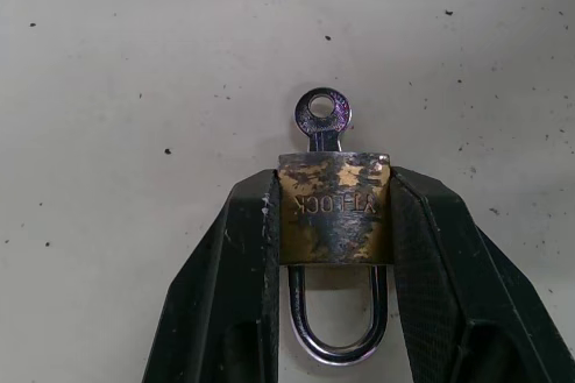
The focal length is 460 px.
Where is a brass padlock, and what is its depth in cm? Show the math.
Pixel: (333, 190)
Opposite edges: (332, 90), (339, 364)
Apparent size = sqrt((339 - 332)^2 + (364 - 90)^2) = 274 px
Physical size ≈ 5.9 cm
Distance from the camera = focal length * physical size / apparent size = 460 * 5.9 / 274 = 9.9 cm
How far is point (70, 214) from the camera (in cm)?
10.9
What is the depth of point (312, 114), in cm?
10.4
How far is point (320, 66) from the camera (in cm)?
12.1
